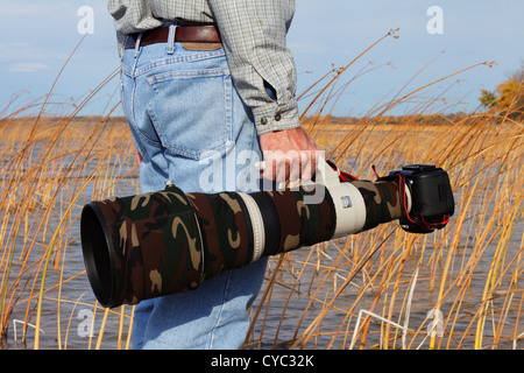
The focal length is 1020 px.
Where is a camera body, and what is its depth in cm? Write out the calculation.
Position in the image: (426, 197)
Edges: (420, 164), (431, 231)
Size in the image = sqrt((431 - 420)**2 + (231 - 164)**2) = 68 px
Actual size ~ 14.6 cm
Depth = focal length * actual size / size in the image = 1020 * 14.6 / 68 = 219.0 cm
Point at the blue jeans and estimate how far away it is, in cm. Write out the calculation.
Position in the image: (196, 160)
Edges: (179, 43), (205, 346)
Size in the image = sqrt((205 - 179)**2 + (346 - 43)**2) = 304 px
Actual size ~ 60.4 cm
Depth = focal length * actual size / size in the image = 1020 * 60.4 / 304 = 202.7 cm
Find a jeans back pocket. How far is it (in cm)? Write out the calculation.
Position in the image: (192, 111)
Edges: (177, 71), (209, 154)
Size in the image = sqrt((209 - 177)**2 + (154 - 71)**2) = 89 px
Actual size ~ 17.3 cm
Depth = focal length * actual size / size in the image = 1020 * 17.3 / 89 = 198.3 cm
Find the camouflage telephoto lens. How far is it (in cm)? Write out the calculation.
Position in the image: (224, 230)
Edges: (84, 258), (433, 191)
Size in the image = sqrt((433 - 84)**2 + (258 - 191)**2) = 355 px
Actual size ~ 66.1 cm
Depth = focal length * actual size / size in the image = 1020 * 66.1 / 355 = 189.9 cm
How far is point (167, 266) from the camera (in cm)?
183.5
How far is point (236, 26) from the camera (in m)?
1.946
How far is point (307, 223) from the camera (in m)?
1.988
